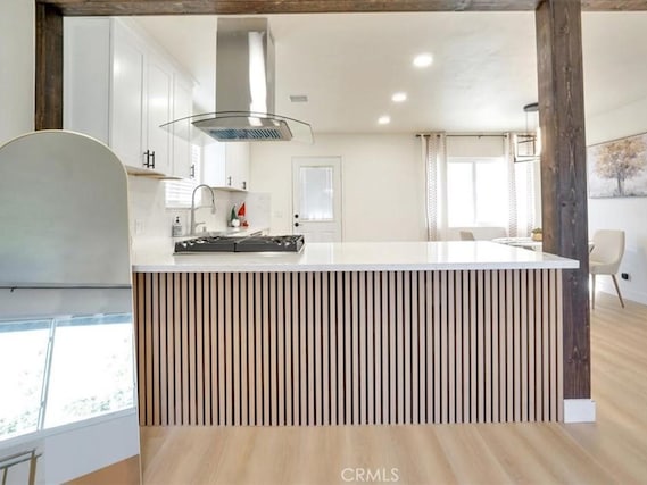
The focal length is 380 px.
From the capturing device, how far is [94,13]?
2.17m

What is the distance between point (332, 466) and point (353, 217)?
5.12 m

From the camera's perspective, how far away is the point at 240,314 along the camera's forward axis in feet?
6.85

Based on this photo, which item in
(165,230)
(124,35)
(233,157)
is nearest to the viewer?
(124,35)

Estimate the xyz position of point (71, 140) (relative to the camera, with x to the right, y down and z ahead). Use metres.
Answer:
(-1.11, -0.45, 1.71)

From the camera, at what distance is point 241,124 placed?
2.46 m

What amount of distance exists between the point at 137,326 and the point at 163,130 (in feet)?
5.55

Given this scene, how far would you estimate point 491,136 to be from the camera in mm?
6552

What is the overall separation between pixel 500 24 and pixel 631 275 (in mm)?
3884

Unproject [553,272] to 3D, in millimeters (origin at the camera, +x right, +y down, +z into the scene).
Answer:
(1263, 163, 2098)

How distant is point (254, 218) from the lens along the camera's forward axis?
20.3ft

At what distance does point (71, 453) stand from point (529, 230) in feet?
22.5

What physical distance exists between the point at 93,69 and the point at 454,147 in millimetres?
5563

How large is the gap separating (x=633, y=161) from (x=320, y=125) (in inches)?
162

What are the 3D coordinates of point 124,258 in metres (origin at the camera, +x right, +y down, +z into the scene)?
(-0.89, 0.07, 1.74)

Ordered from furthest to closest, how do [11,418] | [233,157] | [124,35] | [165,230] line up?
[233,157]
[165,230]
[124,35]
[11,418]

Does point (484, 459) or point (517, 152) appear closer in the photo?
point (484, 459)

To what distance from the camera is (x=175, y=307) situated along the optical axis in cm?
208

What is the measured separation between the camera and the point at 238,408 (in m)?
2.10

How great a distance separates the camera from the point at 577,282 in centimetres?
208

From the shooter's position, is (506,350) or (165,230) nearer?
(506,350)

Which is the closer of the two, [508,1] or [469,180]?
[508,1]

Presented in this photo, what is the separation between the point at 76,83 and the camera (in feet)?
7.79
